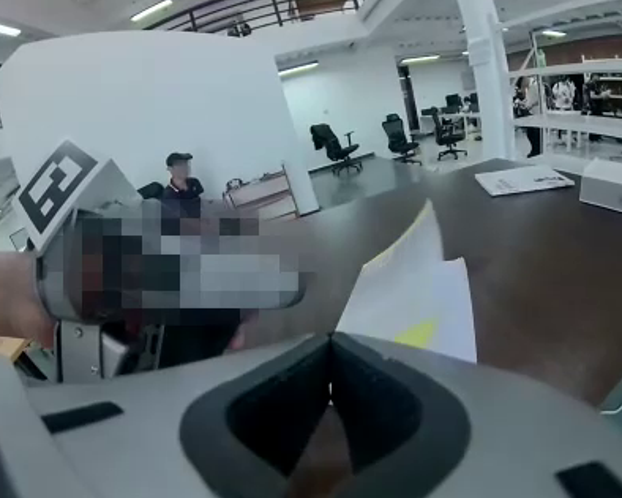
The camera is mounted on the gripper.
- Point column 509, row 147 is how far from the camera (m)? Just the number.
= 1.73
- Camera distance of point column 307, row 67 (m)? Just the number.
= 4.19
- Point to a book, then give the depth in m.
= column 422, row 291, 0.36 m
